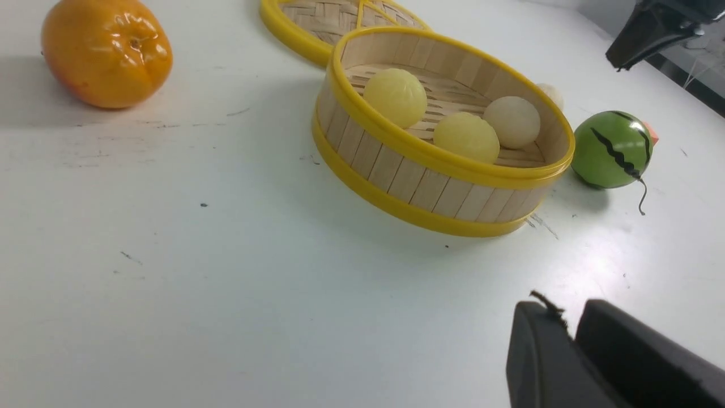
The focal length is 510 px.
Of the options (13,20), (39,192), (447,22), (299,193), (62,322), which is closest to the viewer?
(62,322)

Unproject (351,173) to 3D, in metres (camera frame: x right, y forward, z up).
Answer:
(-0.010, 0.393, 0.028)

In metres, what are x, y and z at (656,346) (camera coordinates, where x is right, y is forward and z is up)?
(0.054, 0.096, -0.025)

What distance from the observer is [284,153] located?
0.403m

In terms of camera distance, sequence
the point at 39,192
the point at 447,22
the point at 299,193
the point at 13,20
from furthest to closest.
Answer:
1. the point at 447,22
2. the point at 13,20
3. the point at 299,193
4. the point at 39,192

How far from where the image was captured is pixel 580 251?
0.438 metres

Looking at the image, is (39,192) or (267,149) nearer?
(39,192)

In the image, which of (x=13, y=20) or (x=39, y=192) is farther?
(x=13, y=20)

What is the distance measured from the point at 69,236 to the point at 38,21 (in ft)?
0.806

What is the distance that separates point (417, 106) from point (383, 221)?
0.108 metres

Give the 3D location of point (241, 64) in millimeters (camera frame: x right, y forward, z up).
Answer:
(-116, 481, 136)

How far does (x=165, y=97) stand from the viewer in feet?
1.327

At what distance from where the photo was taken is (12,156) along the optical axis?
311 mm

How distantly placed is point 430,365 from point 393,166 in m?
0.143

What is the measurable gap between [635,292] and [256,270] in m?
0.309

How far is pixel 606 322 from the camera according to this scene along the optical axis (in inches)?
4.06

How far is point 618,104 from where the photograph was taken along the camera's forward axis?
2.525ft

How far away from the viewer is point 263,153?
393 millimetres

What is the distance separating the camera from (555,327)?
0.101 m

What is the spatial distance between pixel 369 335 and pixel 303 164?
6.20 inches

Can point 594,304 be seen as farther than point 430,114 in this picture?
No

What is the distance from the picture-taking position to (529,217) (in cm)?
45.0

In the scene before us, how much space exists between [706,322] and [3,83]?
56.3cm
